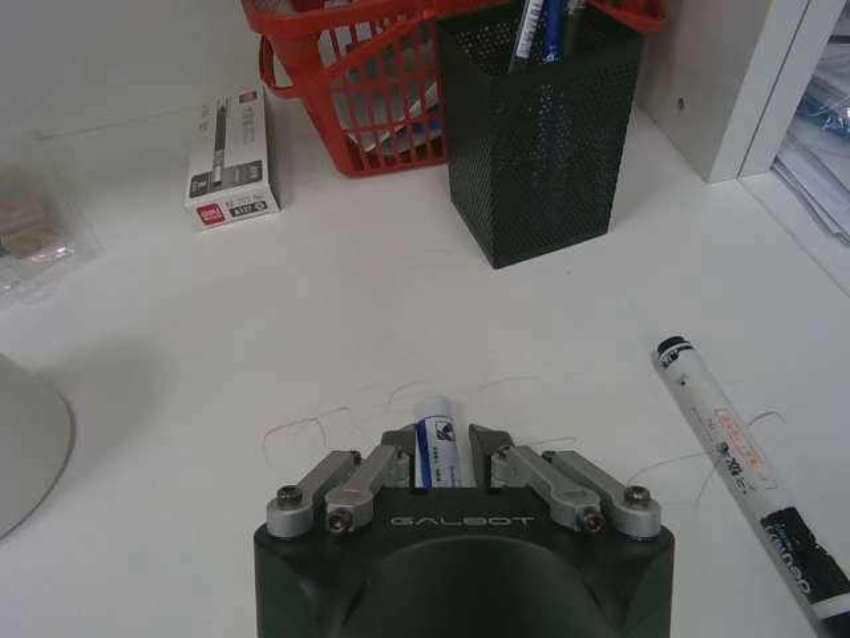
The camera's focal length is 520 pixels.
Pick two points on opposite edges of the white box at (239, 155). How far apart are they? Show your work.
True size ~ 6.0 cm
Endpoints: (190, 160), (272, 153)
Apparent size = sqrt((272 - 190)**2 + (160 - 153)**2) = 82 px
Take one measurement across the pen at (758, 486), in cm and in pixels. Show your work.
True size ~ 1.7 cm
Endpoints: (736, 500), (776, 475)
Apparent size = sqrt((776 - 736)**2 + (500 - 475)**2) = 47 px
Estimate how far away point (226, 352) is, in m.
0.279
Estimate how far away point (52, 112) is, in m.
0.456
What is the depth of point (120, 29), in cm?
41.5
